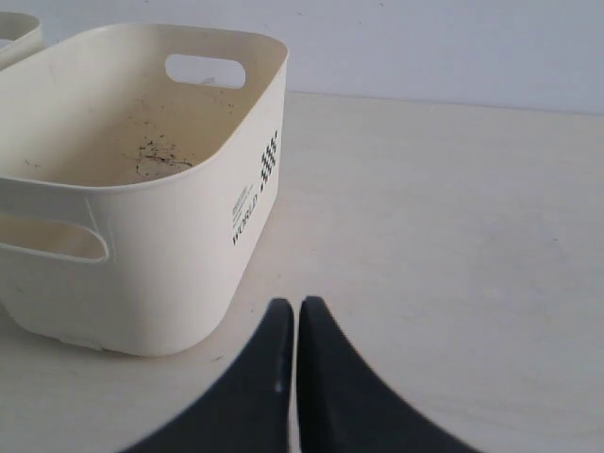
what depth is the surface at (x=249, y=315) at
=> 333 mm
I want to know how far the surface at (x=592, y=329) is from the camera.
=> 329 mm
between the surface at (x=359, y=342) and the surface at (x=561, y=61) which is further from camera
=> the surface at (x=561, y=61)
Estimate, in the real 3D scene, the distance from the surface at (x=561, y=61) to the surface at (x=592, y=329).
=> 390 mm
